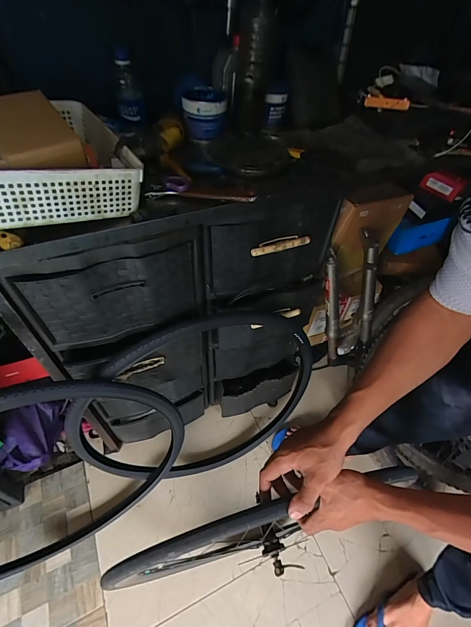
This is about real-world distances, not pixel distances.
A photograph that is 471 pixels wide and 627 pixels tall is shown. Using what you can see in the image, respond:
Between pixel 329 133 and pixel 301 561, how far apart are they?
1197 millimetres

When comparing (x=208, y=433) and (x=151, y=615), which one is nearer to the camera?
(x=151, y=615)

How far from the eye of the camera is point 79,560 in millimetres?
898

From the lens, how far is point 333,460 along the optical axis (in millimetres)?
422

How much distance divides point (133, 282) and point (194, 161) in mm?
285

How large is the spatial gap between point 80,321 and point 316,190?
0.54m

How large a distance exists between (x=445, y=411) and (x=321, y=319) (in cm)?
47.1

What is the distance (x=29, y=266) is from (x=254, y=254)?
1.315 feet

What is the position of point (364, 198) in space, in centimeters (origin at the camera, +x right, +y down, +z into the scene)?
(31.0, -27.7, 75.1)

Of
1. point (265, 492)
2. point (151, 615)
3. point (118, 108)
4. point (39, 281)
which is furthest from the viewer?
point (151, 615)

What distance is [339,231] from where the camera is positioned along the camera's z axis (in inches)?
31.83

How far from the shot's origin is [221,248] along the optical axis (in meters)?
0.66

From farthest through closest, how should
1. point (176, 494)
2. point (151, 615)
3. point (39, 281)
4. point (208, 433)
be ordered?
1. point (208, 433)
2. point (176, 494)
3. point (151, 615)
4. point (39, 281)

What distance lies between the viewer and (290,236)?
2.270 feet

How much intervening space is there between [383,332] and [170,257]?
32.57 inches

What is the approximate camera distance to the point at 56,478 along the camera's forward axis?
3.383ft

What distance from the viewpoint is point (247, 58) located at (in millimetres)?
671

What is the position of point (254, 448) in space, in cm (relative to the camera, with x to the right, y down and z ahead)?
(6.6, 47.2, 109.6)

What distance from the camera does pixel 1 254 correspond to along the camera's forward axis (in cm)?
43.9

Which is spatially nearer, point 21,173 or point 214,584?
point 21,173

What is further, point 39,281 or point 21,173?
point 39,281

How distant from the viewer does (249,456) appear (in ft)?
3.59

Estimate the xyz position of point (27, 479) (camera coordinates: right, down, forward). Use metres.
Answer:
(-0.673, 0.537, 1.012)
